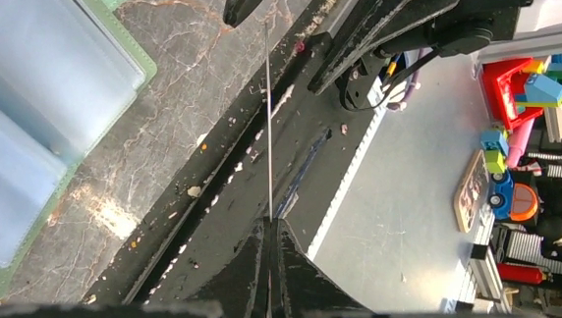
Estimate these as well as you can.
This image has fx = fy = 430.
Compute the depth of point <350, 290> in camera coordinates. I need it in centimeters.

Roughly 43.8 centimeters.

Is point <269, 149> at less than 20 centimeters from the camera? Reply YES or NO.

NO

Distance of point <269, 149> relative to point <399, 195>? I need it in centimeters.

It's about 24.3 centimeters.

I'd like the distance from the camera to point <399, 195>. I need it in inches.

It's roughly 20.5 inches from the lens.

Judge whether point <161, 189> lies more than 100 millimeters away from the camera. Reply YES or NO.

YES

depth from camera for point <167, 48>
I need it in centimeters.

It's roughly 27.3 centimeters from the lens.

